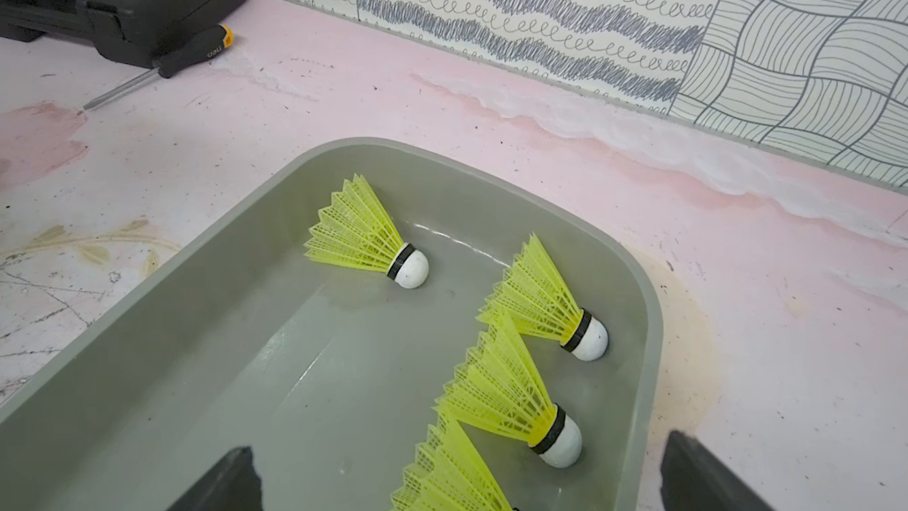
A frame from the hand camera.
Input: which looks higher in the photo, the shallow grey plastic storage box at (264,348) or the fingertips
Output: The shallow grey plastic storage box at (264,348).
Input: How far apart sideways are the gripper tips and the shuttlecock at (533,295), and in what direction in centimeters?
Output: Right by 4 centimeters.
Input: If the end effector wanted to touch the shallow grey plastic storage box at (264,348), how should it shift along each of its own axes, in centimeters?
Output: Left by 12 centimeters, down by 11 centimeters, forward by 16 centimeters.
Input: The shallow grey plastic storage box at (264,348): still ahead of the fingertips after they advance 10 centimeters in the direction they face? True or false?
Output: True.
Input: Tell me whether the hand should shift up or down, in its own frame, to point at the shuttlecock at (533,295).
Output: Down.
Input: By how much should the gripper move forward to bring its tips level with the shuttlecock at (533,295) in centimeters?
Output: 16 centimeters.
